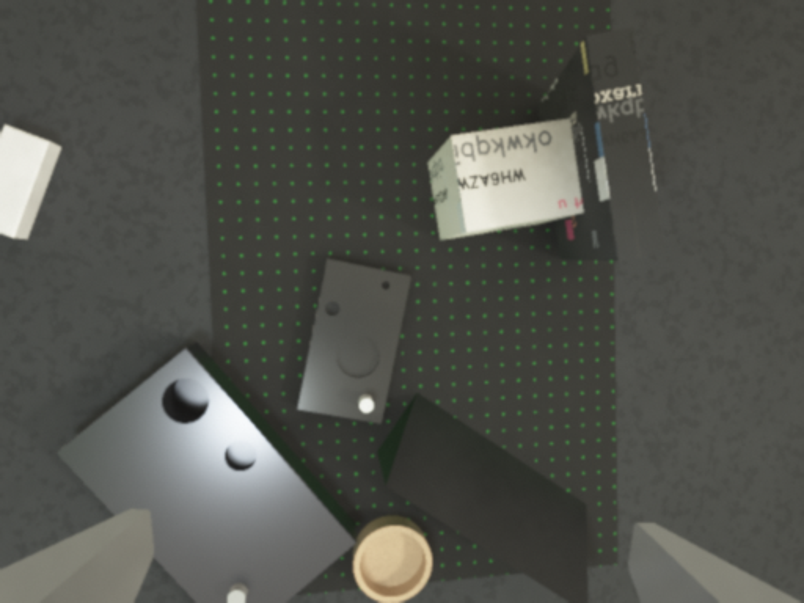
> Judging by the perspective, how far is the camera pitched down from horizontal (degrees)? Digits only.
83
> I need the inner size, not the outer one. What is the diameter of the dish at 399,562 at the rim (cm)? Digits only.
4
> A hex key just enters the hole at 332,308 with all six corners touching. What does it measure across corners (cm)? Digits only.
1
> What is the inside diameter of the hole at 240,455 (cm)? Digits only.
2
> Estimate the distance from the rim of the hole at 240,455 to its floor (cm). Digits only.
1
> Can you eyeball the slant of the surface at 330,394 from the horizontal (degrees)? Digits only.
0
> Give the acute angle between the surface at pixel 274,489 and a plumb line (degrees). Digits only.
90
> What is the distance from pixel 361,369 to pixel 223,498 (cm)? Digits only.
11
